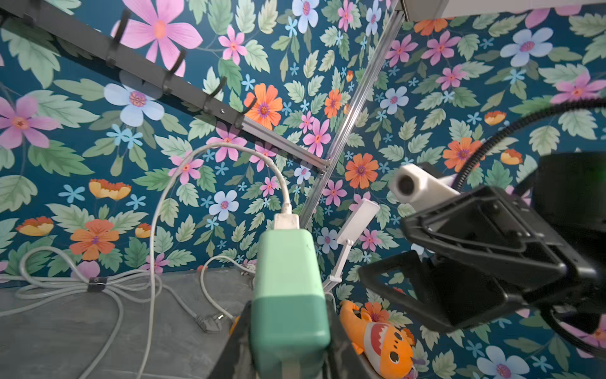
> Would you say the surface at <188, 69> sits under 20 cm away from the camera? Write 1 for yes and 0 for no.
0
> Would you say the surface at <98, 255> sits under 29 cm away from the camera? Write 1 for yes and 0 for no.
0
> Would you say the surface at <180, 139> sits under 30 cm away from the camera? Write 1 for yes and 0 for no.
0
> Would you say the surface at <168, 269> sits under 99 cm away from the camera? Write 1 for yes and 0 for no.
1
